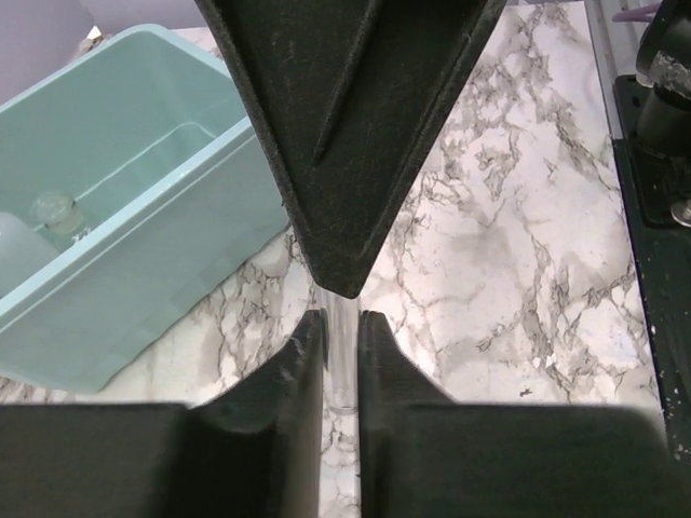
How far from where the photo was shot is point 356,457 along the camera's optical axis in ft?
1.113

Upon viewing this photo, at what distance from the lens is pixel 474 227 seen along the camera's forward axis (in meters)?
0.428

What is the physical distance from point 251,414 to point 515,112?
0.505 m

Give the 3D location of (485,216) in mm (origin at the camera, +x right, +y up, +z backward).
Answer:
(131, 40, -432)

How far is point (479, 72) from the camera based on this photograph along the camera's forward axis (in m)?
0.545

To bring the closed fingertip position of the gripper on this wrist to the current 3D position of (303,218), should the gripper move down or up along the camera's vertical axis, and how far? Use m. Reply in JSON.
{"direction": "up", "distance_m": 0.031}

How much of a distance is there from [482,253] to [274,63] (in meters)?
0.337

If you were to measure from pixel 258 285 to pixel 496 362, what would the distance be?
0.221m

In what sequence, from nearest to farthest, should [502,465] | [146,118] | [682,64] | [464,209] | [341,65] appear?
1. [502,465]
2. [341,65]
3. [682,64]
4. [464,209]
5. [146,118]

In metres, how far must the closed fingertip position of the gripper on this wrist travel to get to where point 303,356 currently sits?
0.047

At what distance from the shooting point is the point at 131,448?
0.033m

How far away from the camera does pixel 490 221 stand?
42.8 centimetres

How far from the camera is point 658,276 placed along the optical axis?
36.8 cm

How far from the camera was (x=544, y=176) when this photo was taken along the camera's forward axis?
0.444 m

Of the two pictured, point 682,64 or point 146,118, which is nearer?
point 682,64

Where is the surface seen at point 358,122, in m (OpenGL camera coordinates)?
(0.003, 0.032, -0.109)

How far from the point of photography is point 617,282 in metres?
0.372

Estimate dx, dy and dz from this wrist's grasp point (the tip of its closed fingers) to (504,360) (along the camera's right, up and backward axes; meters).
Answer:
(0.123, -0.059, -0.207)

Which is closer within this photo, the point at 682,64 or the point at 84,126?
the point at 682,64

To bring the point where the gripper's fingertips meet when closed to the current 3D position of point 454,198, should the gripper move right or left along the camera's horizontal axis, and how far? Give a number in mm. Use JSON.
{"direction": "right", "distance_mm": 105}

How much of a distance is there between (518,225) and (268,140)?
0.356 m

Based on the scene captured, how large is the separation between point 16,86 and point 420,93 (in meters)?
0.754

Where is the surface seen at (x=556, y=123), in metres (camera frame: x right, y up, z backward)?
(0.222, 0.142, -0.478)

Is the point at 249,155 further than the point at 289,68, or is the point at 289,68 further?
the point at 249,155

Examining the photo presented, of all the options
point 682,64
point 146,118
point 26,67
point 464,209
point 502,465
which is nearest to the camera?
point 502,465

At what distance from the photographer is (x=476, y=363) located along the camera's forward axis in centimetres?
35.9
